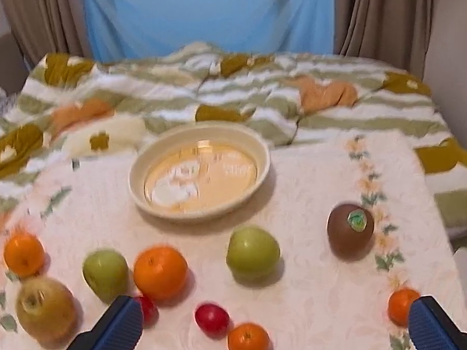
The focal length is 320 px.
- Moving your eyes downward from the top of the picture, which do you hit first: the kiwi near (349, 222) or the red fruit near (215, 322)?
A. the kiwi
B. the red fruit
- A
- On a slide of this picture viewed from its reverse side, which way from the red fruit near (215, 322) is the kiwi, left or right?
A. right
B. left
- B
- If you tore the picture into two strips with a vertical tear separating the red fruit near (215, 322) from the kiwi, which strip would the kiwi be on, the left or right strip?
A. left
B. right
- B
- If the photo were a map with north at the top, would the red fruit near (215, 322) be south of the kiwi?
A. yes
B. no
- A
